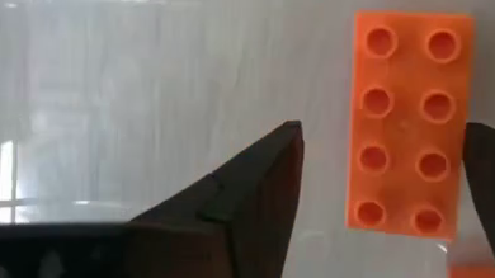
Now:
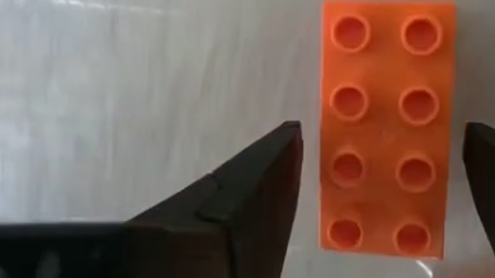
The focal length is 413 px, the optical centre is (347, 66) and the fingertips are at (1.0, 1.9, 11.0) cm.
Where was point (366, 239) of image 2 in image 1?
[388, 220]
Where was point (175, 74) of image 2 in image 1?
[210, 67]
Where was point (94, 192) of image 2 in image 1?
[145, 176]
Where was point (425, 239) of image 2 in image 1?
[440, 222]
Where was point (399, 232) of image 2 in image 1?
[417, 216]
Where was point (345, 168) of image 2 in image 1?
[371, 158]
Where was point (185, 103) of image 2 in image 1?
[222, 96]
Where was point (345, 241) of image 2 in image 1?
[370, 220]
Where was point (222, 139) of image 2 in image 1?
[255, 128]
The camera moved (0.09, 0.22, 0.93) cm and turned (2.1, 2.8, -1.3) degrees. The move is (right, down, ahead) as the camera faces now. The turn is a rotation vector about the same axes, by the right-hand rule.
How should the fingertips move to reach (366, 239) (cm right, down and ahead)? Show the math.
Same point in image 1: (388, 220)
Lens distortion: small
Corrected for the turn = (388, 220) rotated by (-2.1, -2.8, 1.3) degrees = (364, 238)
Parallax in x = 364 - 366 = -2 px, too small to triangulate
Depth by eye ≈ 9.2 cm
Right of the camera = (x - centre x) · depth / focal length = (366 - 347) · 9.2 / 413 = 0.4 cm
Down from the camera = (y - centre y) · depth / focal length = (239 - 66) · 9.2 / 413 = 3.9 cm
Offset = (right, down, depth) - fingertips = (0.4, 3.9, 9.2) - (1.0, 1.9, 11.0) = (-0.6, 2.0, -1.8) cm
Between the fingers? maybe
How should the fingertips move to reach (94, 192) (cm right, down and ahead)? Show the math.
Same point in image 1: (145, 176)
Lens distortion: small, but there's too little parallax to triangulate reliably
Depth by eye ≈ 13.1 cm
Right of the camera = (x - centre x) · depth / focal length = (94 - 347) · 13.1 / 413 = -8.0 cm
Down from the camera = (y - centre y) · depth / focal length = (192 - 66) · 13.1 / 413 = 4.0 cm
Offset = (right, down, depth) - fingertips = (-8.0, 4.0, 13.1) - (1.0, 1.9, 11.0) = (-9.0, 2.1, 2.1) cm
Between the fingers? no
